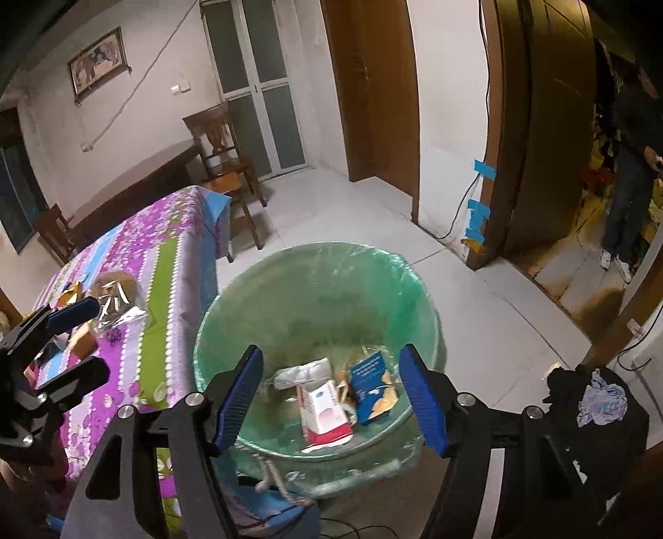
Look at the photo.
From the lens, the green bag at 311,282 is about 34.8 cm away.
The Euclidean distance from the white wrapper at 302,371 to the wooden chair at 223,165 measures 230.2 cm.
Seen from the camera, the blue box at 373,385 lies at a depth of 31.4 cm.
